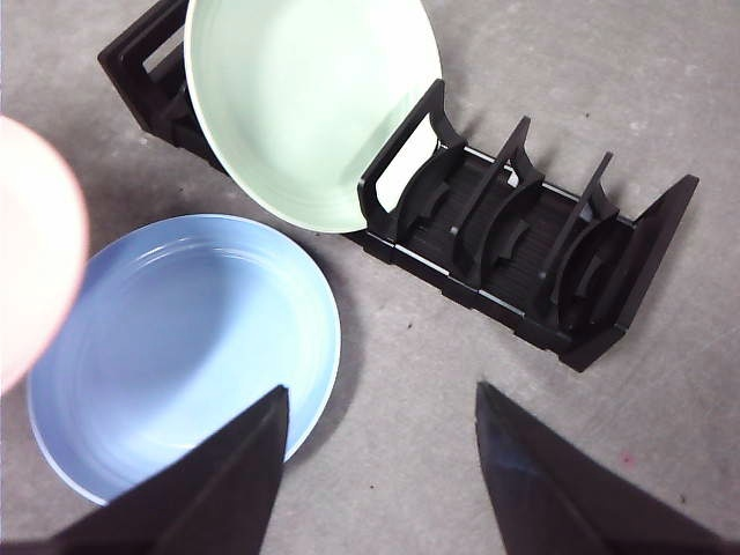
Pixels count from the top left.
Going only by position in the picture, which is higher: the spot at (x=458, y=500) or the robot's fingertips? The robot's fingertips.
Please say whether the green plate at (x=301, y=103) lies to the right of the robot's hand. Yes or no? No.
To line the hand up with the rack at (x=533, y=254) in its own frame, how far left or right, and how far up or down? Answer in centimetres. right: 11, down: 5
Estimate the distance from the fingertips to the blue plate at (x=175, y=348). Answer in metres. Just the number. 0.28
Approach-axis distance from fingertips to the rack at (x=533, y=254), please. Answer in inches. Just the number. 10
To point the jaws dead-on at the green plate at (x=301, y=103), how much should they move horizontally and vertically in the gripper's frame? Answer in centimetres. left: 5, up: 5
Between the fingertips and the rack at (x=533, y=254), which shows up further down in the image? The fingertips.
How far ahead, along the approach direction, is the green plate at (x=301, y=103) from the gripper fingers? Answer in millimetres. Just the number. 274
